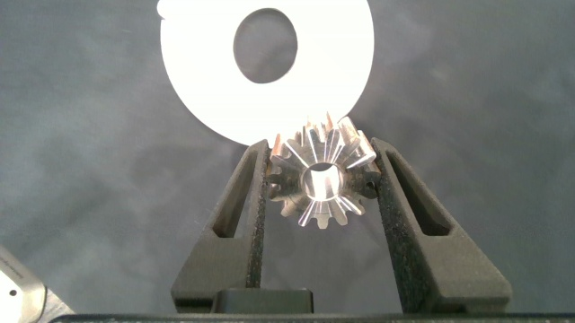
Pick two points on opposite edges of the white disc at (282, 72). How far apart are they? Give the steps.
Real size ≈ 14.1 cm
Edges: (167, 72), (369, 72)
Size in pixels = 369 − 167 = 202 px
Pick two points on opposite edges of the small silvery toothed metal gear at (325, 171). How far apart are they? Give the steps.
Real size ≈ 4.5 cm
Edges: (271, 199), (372, 149)
Size in pixels = √((372 − 271)² + (199 − 149)²) = 113 px
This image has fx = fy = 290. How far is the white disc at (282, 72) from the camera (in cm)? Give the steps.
Distance = focal length × real size ÷ size in pixels = 290 × 14.1 ÷ 202 = 20.2 cm
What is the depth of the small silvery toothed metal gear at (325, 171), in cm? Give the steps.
Distance = focal length × real size ÷ size in pixels = 290 × 4.5 ÷ 113 = 11.5 cm
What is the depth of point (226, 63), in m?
0.202
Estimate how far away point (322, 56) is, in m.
0.198
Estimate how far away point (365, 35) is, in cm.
19.4
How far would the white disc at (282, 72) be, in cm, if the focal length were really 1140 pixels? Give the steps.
Distance = focal length × real size ÷ size in pixels = 1140 × 14.1 ÷ 202 = 79.6 cm
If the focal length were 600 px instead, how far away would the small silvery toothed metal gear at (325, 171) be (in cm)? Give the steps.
Distance = focal length × real size ÷ size in pixels = 600 × 4.5 ÷ 113 = 23.9 cm
